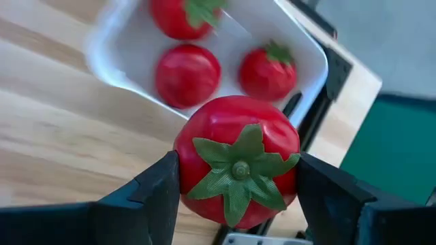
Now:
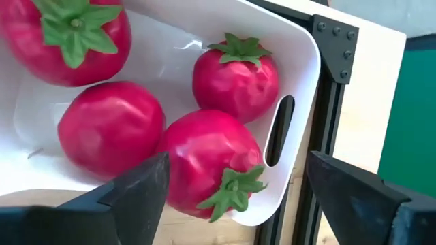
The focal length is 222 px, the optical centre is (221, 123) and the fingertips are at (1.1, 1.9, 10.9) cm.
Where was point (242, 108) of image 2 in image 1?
[271, 91]
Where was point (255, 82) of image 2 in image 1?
[284, 77]
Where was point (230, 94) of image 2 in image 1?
[267, 80]
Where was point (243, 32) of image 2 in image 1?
[281, 40]
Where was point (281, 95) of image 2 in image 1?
[294, 90]
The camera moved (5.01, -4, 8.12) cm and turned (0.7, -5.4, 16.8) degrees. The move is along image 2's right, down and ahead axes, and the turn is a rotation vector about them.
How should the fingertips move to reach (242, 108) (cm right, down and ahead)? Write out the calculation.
Same point in image 1: (271, 91)
Lens distortion: small
With the camera's turn undone = (271, 91) rotated by (-0.7, 5.4, -16.8) degrees = (282, 77)
Disparity in x = 282 - 242 = 40 px
Pixels from centre = 282 - 221 = 61 px
Depth = (focal length × move right - pixels from centre × move ahead) / disparity = (222 × 5.01 - 61 × 8.12) / 40 = (1112.22 - 495.32) / 40 = 616.9 / 40 = 15.4 cm
Right of the camera = (x - centre x) × depth / focal length = (242 - 221) × 15.4 / 222 = 1.5 cm
Down from the camera = (y - centre y) × depth / focal length = (108 - 123) × 15.4 / 222 = -1.0 cm
From the fingertips = (right, down, depth) - fingertips = (1.5, -1.0, 15.4) - (1.1, 1.9, 10.9) = (0.4, -2.9, 4.5) cm
Between the fingers? no
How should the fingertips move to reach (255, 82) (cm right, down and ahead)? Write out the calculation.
Same point in image 1: (284, 77)
Lens distortion: small
With the camera's turn undone = (284, 77) rotated by (-0.7, 5.4, -16.8) degrees = (291, 59)
Disparity in x = 291 - 255 = 36 px
Pixels from centre = 291 - 221 = 70 px
Depth = (focal length × move right - pixels from centre × move ahead) / disparity = (222 × 5.01 - 70 × 8.12) / 36 = (1112.22 - 568.4) / 36 = 543.82 / 36 = 15.1 cm
Right of the camera = (x - centre x) × depth / focal length = (255 - 221) × 15.1 / 222 = 2.3 cm
Down from the camera = (y - centre y) × depth / focal length = (82 - 123) × 15.1 / 222 = -2.8 cm
From the fingertips = (right, down, depth) - fingertips = (2.3, -2.8, 15.1) - (1.1, 1.9, 10.9) = (1.2, -4.7, 4.2) cm
Between the fingers? no
